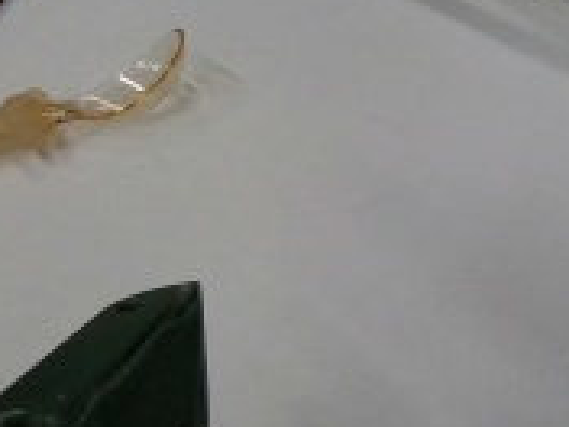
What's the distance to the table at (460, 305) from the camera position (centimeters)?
15.5 cm.
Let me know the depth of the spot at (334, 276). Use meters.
0.171 m.
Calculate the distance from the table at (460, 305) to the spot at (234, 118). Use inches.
3.9 in.
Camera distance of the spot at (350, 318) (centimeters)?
16.2 cm.
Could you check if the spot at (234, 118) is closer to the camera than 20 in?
Yes.
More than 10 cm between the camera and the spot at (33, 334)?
Yes.
